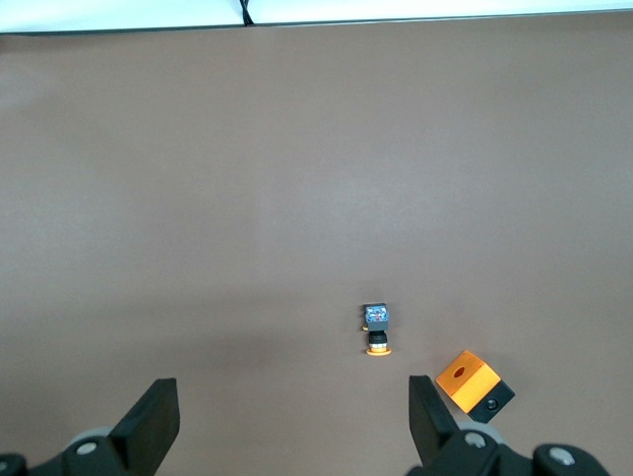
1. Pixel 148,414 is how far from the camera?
4.9 inches
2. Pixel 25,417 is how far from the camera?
24.7 inches
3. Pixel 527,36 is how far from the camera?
25.1 inches
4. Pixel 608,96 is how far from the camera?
25.1 inches
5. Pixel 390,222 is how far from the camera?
25.0 inches
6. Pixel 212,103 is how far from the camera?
24.9 inches
